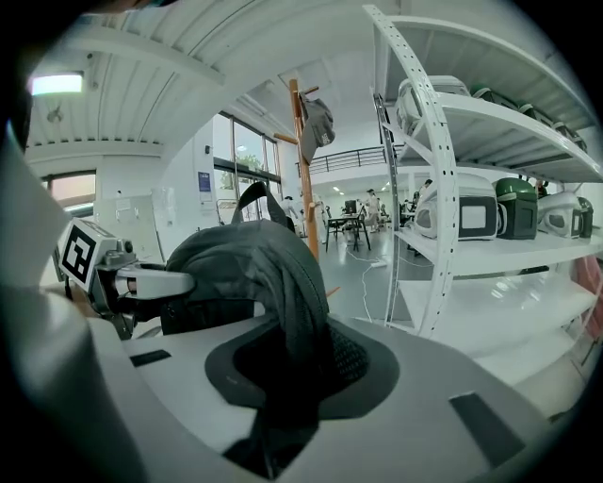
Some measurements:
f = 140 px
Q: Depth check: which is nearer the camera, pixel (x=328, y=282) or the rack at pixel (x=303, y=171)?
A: The rack at pixel (x=303, y=171)
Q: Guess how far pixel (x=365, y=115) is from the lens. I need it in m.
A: 4.179 m
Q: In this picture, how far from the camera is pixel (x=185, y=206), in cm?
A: 231.7 cm
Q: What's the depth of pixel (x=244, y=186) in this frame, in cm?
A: 414.3 cm
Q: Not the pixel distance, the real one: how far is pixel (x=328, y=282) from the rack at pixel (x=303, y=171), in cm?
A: 163.1 cm
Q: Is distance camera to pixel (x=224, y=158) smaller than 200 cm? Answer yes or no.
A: No
